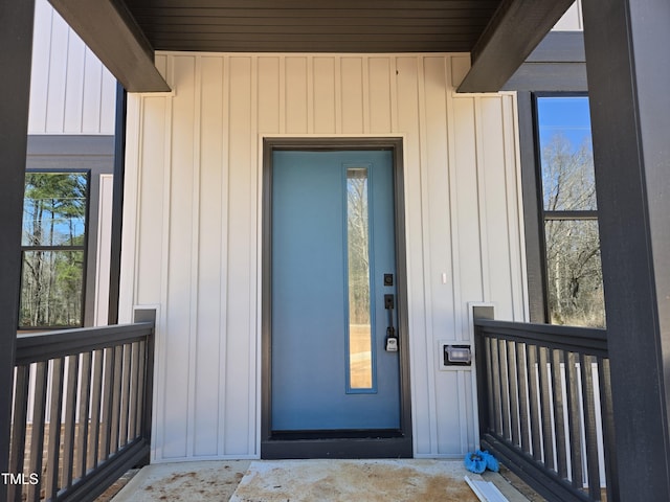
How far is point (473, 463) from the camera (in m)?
2.553
